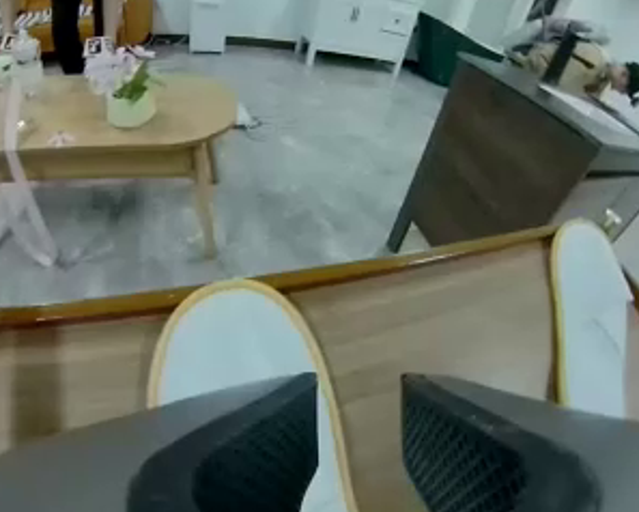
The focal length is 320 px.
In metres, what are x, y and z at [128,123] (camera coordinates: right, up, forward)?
(-0.483, 0.317, 0.721)

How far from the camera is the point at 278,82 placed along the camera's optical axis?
2.202 metres

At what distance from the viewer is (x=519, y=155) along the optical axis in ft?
2.074

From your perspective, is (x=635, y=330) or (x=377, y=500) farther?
(x=635, y=330)

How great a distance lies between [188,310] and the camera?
0.650ft

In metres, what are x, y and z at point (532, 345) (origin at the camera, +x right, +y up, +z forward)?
(0.185, -0.083, 0.250)

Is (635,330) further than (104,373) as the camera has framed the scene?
Yes

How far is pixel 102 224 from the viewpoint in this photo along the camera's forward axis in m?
1.084

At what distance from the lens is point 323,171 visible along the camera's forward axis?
1.532 meters

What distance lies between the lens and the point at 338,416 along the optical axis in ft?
0.644

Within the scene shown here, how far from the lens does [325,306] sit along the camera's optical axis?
0.793ft

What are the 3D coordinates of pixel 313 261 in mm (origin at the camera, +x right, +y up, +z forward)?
(-23, -19, 1151)

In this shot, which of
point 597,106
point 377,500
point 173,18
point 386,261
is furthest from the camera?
point 173,18

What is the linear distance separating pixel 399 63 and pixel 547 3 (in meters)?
2.741

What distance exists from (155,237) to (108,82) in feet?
1.909

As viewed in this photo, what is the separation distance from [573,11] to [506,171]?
4714 mm

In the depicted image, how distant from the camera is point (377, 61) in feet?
9.998

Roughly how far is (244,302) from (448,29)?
331.2 cm

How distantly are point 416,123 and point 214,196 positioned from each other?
1.584 meters

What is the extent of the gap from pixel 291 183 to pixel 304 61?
188.2cm

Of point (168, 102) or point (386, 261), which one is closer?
point (386, 261)

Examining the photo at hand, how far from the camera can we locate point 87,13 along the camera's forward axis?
175.9 centimetres

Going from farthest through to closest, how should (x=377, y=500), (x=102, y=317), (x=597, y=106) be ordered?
(x=597, y=106), (x=102, y=317), (x=377, y=500)
